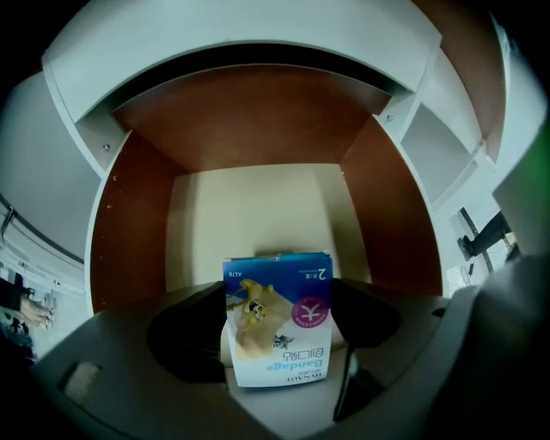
Question: How far away from the viewer does the surface at 259,231 sit?
Answer: about 16.0 cm

Question: When you look at this picture and think about how far things are from the camera, which would you say is nearer, the surface at 259,135 or the surface at 261,114?
Answer: the surface at 261,114

Question: Let me check the distance from the surface at 259,231 to the surface at 264,174.
Answer: about 8.5 cm

Question: Give the 3D distance separating the surface at 261,114 and the surface at 228,162.
Answer: about 8.6 cm

Question: Tell me the distance between the camera and the surface at 228,162.
Answer: about 17.0 cm

Question: Report the point-to-point distance between the surface at 290,161 and the surface at 237,195.
Answer: about 9.4 cm

